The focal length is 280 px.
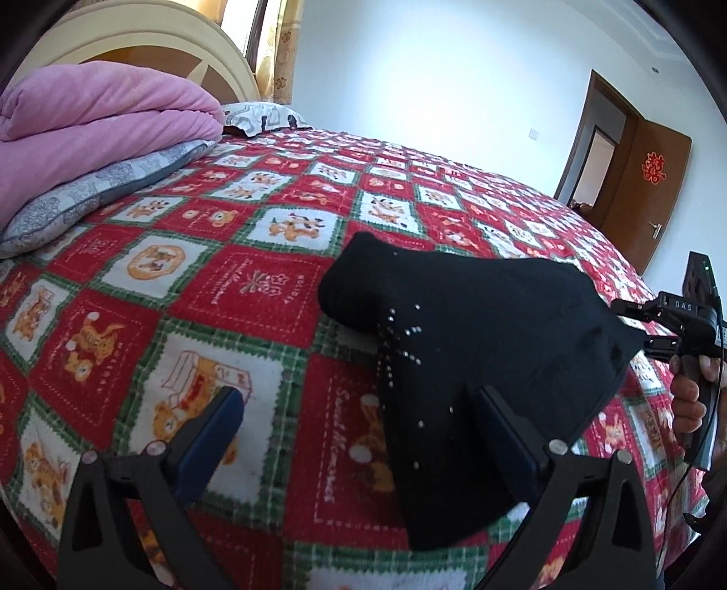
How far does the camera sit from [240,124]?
0.65m

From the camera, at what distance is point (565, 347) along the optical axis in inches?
5.59

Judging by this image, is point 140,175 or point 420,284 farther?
point 140,175

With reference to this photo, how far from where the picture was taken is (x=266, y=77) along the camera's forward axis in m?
1.11

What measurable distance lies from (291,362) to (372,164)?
0.58 m

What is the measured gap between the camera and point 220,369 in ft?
0.43

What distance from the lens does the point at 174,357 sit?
0.13 meters

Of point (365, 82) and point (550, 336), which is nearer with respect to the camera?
point (550, 336)

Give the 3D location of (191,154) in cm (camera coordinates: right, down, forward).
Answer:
(-31.5, -30.0, 40.5)

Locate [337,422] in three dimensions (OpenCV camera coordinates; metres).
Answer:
(-0.008, 0.054, 0.125)

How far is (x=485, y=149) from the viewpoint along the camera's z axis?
1849 millimetres

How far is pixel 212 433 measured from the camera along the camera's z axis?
0.265 ft

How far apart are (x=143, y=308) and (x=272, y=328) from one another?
0.09 m

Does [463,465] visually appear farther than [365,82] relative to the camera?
No

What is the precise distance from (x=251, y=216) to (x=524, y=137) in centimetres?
252.3

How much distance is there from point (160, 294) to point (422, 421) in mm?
179

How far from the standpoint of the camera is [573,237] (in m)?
0.59

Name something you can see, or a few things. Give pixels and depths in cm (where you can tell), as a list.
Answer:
- folded pink quilt (100,122)
- red patchwork bedspread (226,282): 18.0 cm
- grey pillow (91,194)
- brown door (644,191)
- black pants (477,327): 13.2 cm
